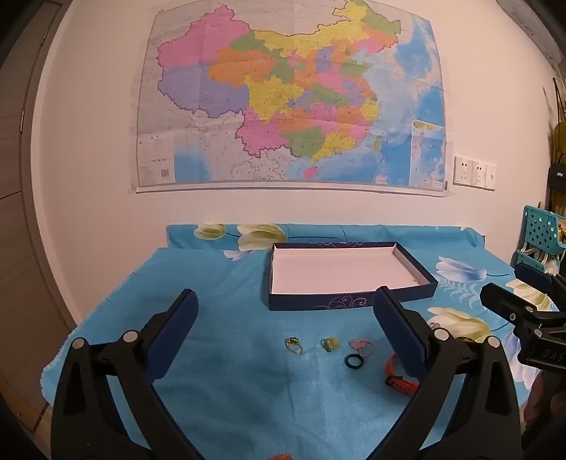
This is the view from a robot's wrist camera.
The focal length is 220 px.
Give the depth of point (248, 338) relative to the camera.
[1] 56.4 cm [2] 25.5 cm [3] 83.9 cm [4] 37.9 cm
2

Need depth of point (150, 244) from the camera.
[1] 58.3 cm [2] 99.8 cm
1

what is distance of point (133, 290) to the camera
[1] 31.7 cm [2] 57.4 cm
1

